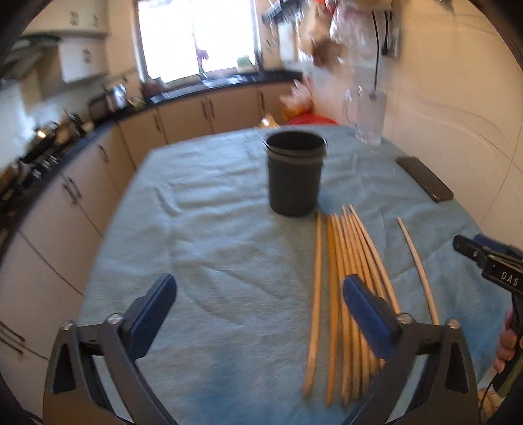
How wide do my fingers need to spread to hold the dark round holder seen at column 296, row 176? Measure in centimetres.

6.9cm

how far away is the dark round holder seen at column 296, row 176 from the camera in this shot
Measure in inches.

9.4in

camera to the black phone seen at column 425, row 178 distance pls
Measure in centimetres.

32.9cm

